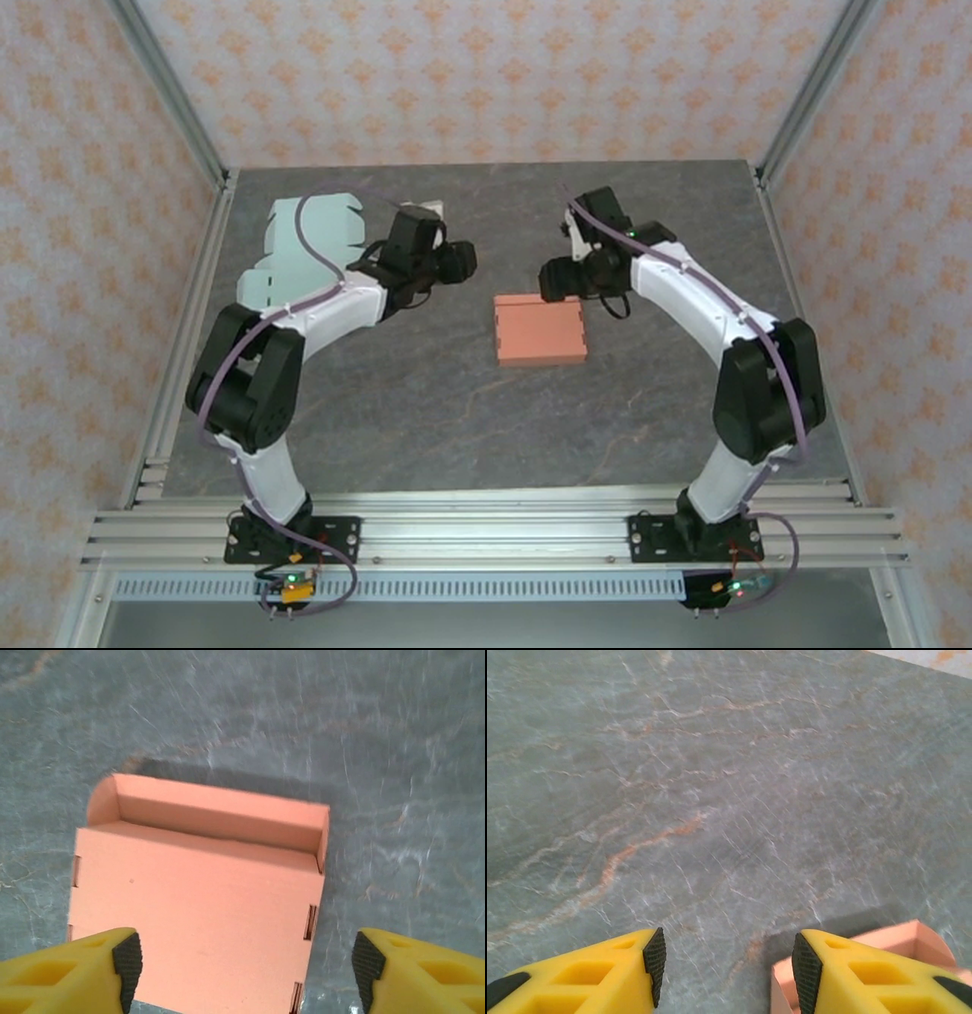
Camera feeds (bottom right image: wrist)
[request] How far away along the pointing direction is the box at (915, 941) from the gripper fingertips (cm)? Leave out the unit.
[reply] 12.0
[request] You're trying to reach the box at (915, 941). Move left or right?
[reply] right
